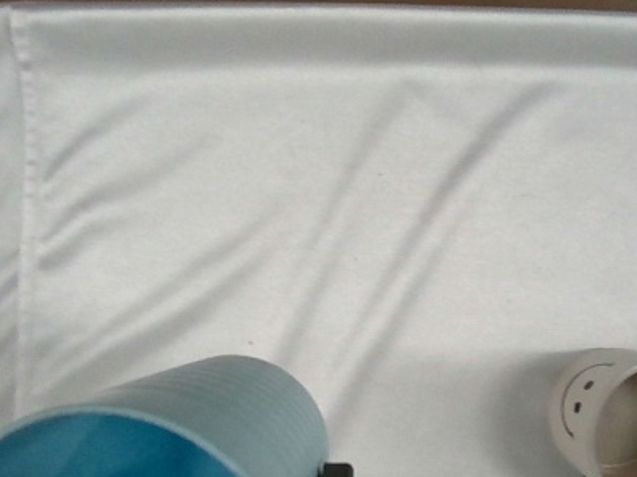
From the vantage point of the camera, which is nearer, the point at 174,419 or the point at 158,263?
the point at 174,419

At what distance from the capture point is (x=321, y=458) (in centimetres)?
16.7

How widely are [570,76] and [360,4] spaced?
0.495ft

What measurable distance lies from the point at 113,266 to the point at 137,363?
0.068 metres

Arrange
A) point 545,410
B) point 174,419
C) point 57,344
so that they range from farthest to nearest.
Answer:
1. point 57,344
2. point 545,410
3. point 174,419

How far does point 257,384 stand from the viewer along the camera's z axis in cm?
16.3

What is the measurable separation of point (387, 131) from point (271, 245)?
0.362 feet

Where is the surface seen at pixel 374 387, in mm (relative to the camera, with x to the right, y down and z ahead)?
(38, 101, 414)

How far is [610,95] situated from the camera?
41.9 centimetres

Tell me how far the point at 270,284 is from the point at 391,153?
12.0 centimetres

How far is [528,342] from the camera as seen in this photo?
41.0 centimetres

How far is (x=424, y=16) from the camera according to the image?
0.426m

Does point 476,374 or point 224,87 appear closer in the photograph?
point 476,374

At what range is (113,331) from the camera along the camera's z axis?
430 mm

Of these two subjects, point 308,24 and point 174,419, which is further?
point 308,24

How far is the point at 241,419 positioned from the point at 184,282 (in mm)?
308

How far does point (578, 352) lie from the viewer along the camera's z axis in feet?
1.334

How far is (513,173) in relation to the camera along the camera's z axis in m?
0.420

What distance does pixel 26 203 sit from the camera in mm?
441

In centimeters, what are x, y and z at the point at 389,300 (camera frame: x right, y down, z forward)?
(4.8, 4.2, 41.8)

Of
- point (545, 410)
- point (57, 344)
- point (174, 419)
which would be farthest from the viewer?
point (57, 344)

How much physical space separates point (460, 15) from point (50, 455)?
376 millimetres

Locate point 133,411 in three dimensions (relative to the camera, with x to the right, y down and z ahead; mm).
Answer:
(-34, 32, 116)
